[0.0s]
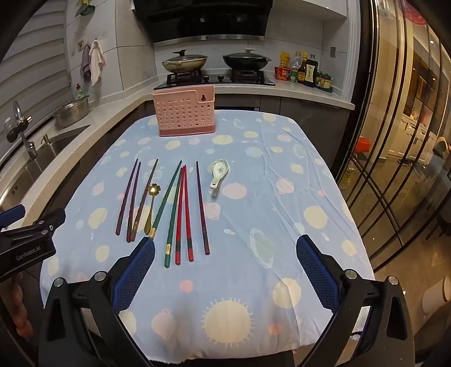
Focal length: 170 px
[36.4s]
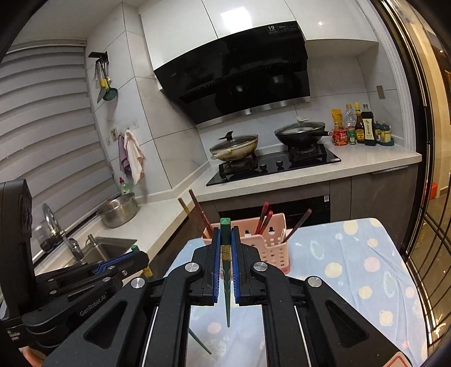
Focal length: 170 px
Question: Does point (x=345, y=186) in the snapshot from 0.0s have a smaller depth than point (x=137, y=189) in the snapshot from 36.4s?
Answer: No

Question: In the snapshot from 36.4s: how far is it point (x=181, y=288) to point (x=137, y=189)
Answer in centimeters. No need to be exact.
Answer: Around 113 cm

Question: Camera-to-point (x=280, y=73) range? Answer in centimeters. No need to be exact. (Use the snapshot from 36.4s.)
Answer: Around 88 cm

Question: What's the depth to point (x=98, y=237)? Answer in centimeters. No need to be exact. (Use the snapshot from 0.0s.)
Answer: Around 26 cm

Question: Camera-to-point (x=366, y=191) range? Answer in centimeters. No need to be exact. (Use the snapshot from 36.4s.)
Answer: Around 67 cm

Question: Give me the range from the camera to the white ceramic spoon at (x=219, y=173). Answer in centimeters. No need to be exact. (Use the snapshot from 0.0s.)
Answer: Around 39 cm

